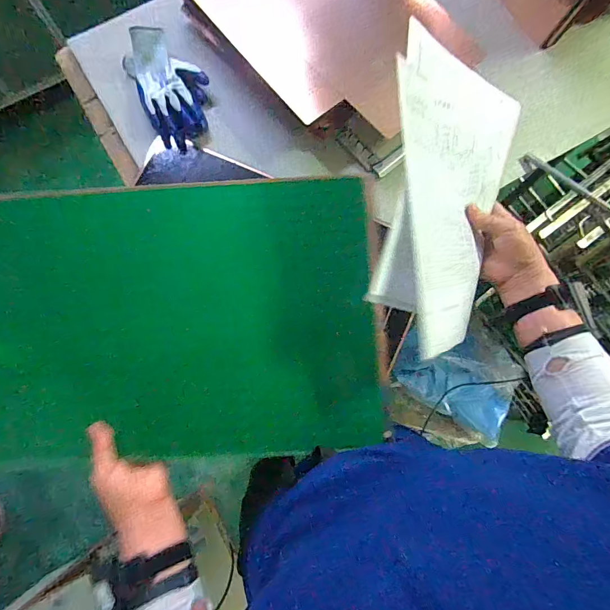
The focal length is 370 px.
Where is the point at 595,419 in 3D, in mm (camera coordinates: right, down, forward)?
(298, 119, 389)

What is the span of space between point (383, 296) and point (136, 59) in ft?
2.309

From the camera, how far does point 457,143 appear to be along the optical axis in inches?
18.75

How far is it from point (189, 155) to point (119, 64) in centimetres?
24.3

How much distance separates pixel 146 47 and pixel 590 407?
912 mm

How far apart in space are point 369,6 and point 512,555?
0.957 metres

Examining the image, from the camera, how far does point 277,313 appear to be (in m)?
0.564

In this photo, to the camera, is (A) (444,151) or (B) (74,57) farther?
(B) (74,57)

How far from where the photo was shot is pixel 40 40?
29.29 inches

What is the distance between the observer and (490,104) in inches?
19.55

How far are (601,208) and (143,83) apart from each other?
884mm

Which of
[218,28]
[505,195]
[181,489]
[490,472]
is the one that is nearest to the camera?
[490,472]

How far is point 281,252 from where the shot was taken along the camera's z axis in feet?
1.855

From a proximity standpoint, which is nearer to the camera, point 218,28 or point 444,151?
point 444,151

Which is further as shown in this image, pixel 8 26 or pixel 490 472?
pixel 8 26

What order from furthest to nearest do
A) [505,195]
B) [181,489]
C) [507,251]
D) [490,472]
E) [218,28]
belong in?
[505,195] > [218,28] > [507,251] > [181,489] > [490,472]

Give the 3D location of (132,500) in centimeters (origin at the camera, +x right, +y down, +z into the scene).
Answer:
(-20.8, 23.4, 42.1)

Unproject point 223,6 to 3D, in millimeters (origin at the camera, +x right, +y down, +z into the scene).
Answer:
(-160, -573, 716)

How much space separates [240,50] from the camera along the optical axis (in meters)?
0.687

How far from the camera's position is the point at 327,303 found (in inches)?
21.53

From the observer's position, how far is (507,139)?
1.678 feet

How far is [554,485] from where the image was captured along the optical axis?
0.336m

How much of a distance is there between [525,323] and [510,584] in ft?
0.955
